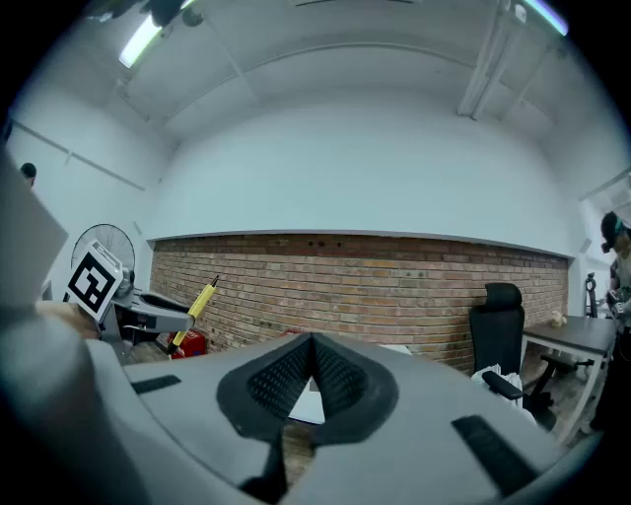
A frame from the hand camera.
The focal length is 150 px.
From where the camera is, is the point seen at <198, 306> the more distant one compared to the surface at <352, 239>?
no
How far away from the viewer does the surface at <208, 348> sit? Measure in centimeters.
99.4 cm
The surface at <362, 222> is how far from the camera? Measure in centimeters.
79.3 cm
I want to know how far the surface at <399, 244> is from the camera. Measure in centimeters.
86.0 cm
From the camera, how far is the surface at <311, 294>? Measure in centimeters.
91.7 cm
